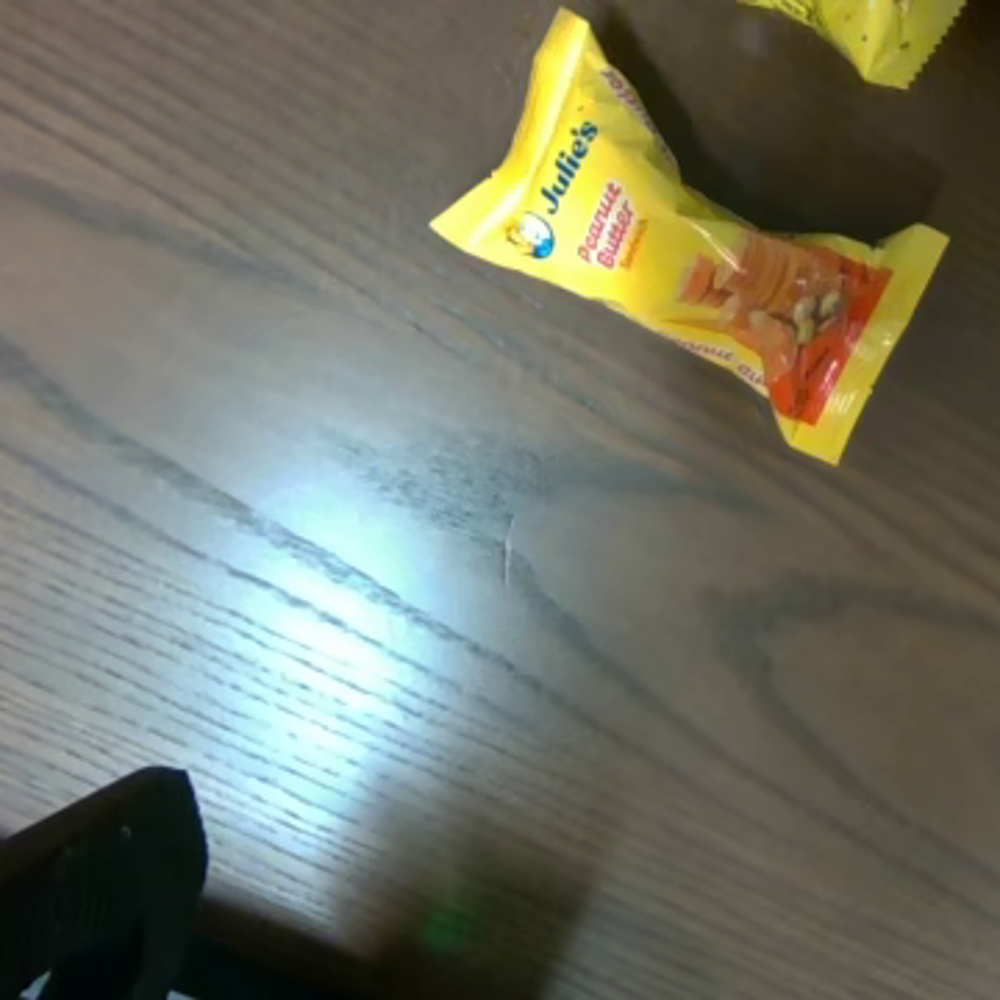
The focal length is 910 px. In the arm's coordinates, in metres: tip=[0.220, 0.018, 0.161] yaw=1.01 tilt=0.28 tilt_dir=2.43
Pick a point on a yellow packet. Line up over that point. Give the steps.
Yellow packet: at (790, 306)
Spot straight below the gripper: (581, 510)
Gap right in the picture ≈ 0.050 m
Gap up in the picture ≈ 0.057 m
Picture right, in the arm's axes = (cos(yaw), sin(yaw)) = (cos(1.01), sin(1.01)) = (0.532, 0.847)
Picture up, in the arm's axes = (-sin(yaw), cos(yaw)) = (-0.847, 0.532)
Move = gap right × picture right + gap up × picture up = 0.050 × (0.532, 0.847) + 0.057 × (-0.847, 0.532) = (-0.022, 0.073) m
Target = tip + move = (0.220, 0.018) + (-0.022, 0.073) = (0.198, 0.091) m
Length of the move = √((-0.022)² + 0.073²) = 0.076 m
Lined up before the move (within 0.02 m)? 0.076 ≥ 0.02, so no
